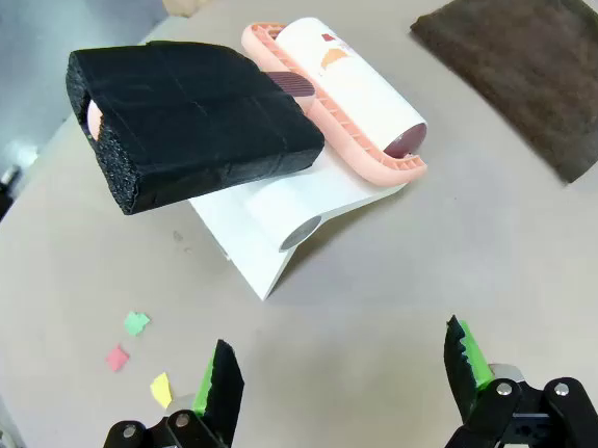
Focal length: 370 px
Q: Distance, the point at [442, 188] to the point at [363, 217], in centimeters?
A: About 5.6 cm.
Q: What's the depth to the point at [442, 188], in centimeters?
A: About 23.2 cm.
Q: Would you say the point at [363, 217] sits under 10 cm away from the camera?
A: No.
